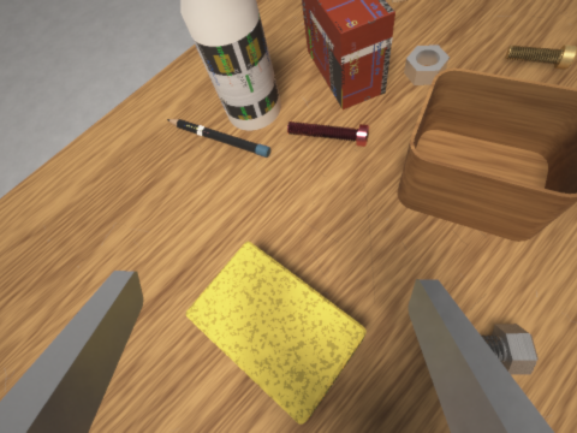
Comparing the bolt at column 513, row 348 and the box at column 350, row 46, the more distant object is the box.
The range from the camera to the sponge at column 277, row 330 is 22.3 cm.
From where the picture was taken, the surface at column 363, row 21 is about 25.7 cm away.
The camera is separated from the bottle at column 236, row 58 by 26.2 cm.
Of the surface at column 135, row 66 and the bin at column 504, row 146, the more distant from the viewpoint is the surface at column 135, row 66.
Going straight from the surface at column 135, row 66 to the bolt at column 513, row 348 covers 153.8 cm.
